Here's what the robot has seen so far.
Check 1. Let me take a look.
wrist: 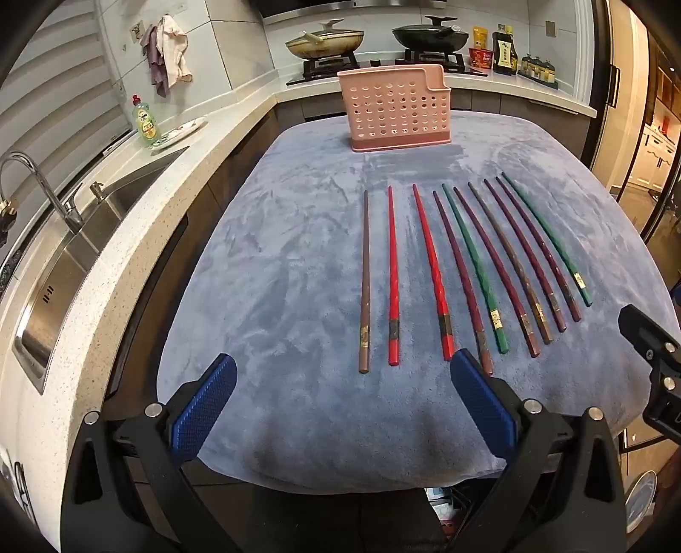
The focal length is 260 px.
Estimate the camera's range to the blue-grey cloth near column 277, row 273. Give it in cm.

Estimated at 27.5cm.

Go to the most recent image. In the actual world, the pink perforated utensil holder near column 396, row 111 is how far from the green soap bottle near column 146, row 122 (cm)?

About 88.1cm, straight-line.

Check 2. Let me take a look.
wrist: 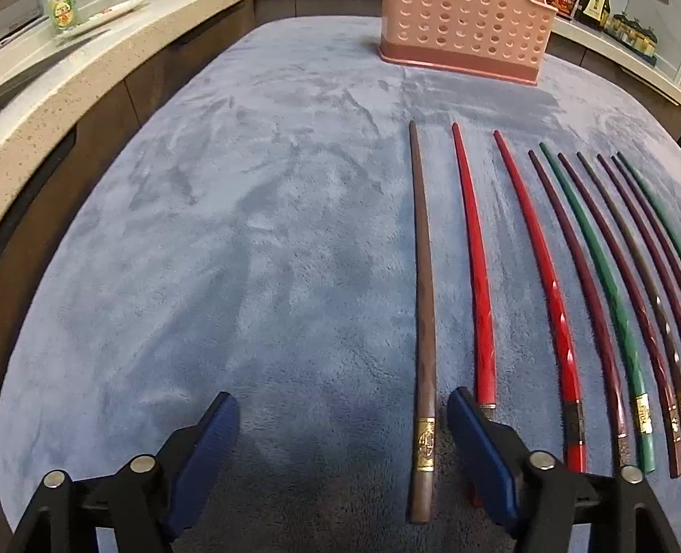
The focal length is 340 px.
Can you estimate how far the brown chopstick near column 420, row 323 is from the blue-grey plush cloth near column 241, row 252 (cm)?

Best guess: 8.8cm.

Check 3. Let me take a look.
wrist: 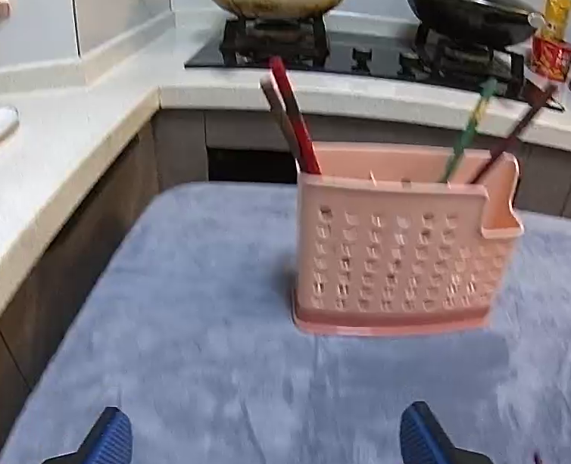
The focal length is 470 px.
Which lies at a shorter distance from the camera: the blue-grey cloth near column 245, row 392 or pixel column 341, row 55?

the blue-grey cloth near column 245, row 392

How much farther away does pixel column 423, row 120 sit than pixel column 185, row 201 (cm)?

It's 18.6cm deeper.

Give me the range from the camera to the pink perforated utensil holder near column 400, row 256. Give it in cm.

34.3cm.

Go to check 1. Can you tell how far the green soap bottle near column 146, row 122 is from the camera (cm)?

61.9cm.

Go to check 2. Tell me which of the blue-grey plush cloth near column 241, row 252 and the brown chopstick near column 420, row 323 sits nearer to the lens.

It's the brown chopstick.

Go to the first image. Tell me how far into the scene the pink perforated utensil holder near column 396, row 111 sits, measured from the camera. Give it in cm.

The pink perforated utensil holder near column 396, row 111 sits about 35.6cm away.

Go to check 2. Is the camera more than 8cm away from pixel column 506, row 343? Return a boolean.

true

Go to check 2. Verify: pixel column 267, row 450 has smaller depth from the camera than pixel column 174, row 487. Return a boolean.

false

